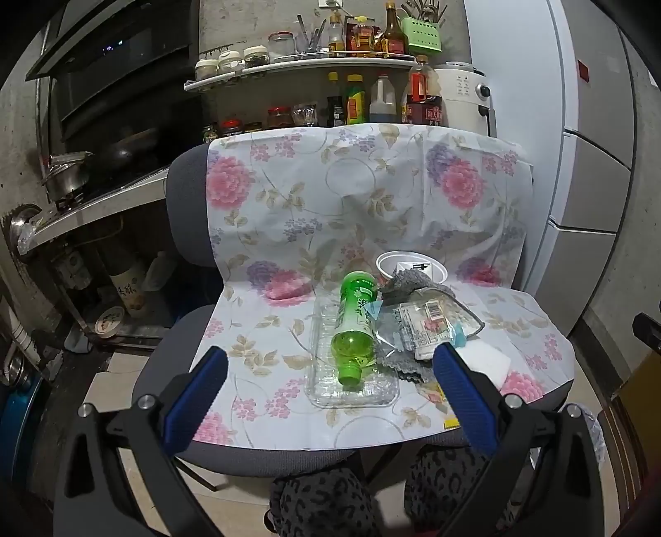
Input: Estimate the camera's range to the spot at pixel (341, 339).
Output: 355 mm.
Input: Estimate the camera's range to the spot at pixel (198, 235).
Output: 497 mm.
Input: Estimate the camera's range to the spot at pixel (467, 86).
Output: 541 mm.
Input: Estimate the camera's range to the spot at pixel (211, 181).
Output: 462 mm.
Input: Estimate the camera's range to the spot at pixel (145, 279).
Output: 822 mm.
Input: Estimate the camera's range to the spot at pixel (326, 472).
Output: 281 mm.
